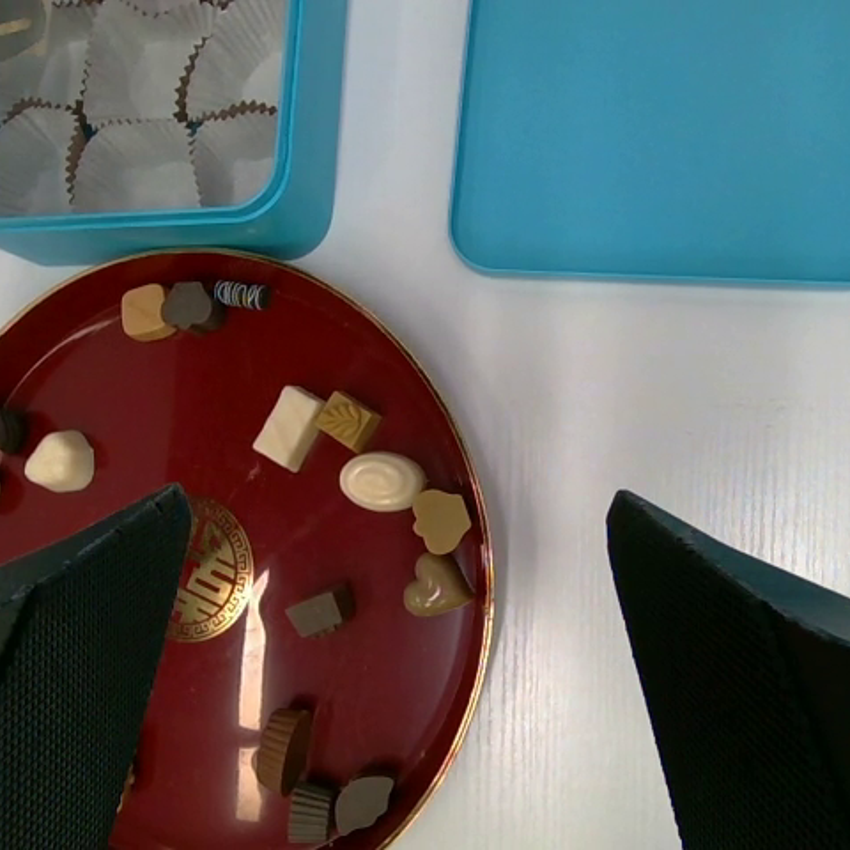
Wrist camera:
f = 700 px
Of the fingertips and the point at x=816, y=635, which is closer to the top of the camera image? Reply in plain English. The fingertips are closer to the top edge than the point at x=816, y=635.
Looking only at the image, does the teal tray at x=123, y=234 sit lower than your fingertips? Nope.
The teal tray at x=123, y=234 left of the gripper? yep
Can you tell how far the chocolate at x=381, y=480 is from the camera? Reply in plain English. The camera is separated from the chocolate at x=381, y=480 by 12 in.
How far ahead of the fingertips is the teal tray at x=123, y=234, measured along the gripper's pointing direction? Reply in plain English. Looking down the gripper's axis, the fingertips are behind the teal tray at x=123, y=234 by 7 in.
